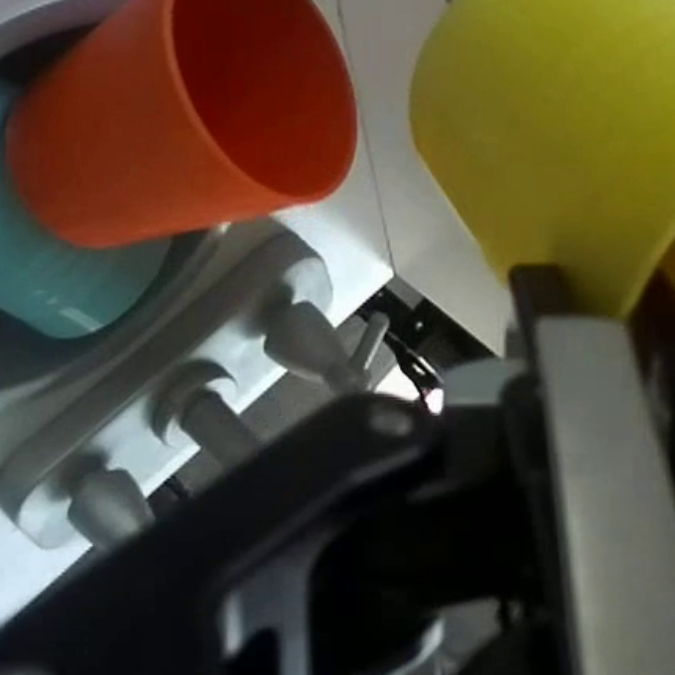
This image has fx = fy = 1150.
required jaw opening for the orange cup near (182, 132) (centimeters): 6.7
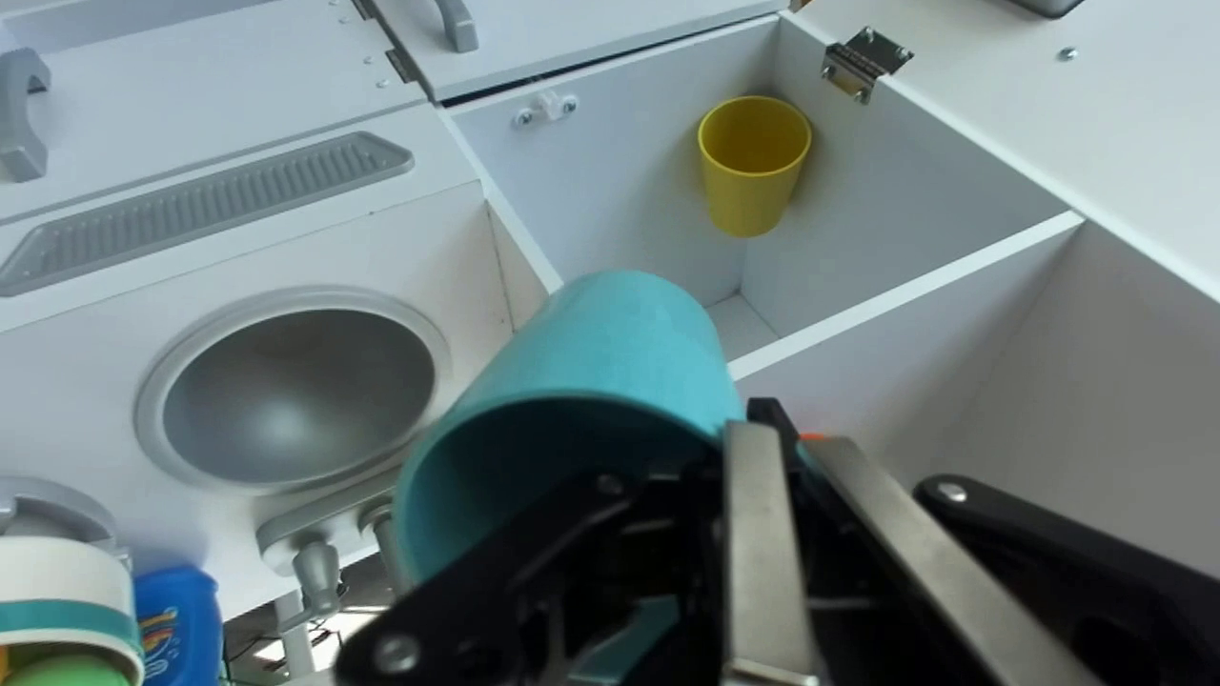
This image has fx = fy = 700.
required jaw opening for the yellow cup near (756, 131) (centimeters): 7.5
